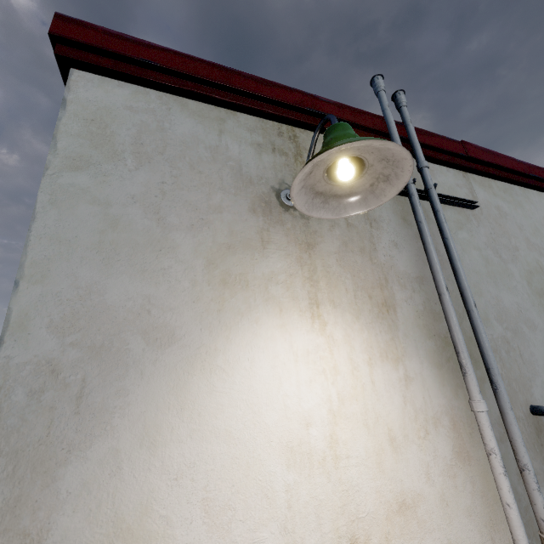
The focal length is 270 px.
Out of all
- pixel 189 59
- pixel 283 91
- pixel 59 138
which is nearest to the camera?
pixel 59 138

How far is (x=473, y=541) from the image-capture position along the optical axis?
1249 millimetres

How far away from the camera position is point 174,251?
1.25 m

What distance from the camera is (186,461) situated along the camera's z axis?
0.98 meters

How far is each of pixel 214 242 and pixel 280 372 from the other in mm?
685

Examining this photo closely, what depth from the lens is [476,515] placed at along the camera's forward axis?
4.27 ft

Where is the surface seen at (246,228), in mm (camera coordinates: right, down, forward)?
(-132, -230, 1427)

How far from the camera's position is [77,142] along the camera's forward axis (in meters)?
1.27

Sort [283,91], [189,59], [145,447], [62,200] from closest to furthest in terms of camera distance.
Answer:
1. [145,447]
2. [62,200]
3. [189,59]
4. [283,91]

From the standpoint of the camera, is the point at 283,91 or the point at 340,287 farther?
the point at 283,91

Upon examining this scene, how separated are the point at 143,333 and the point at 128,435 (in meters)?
0.35

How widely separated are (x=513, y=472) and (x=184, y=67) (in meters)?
2.89

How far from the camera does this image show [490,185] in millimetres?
2520

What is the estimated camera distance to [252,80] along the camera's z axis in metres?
1.74

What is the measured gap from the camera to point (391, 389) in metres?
1.38

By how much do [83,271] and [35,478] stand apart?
0.69 metres

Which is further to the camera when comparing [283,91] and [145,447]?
[283,91]

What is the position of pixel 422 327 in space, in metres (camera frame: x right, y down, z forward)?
(0.89, 0.33, 1.61)

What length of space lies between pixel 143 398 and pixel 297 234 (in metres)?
1.06

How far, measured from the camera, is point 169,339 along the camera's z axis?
1106mm

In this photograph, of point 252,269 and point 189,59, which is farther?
point 189,59

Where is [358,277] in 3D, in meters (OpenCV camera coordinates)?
(0.50, 0.03, 1.57)

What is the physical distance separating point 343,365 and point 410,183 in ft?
4.39
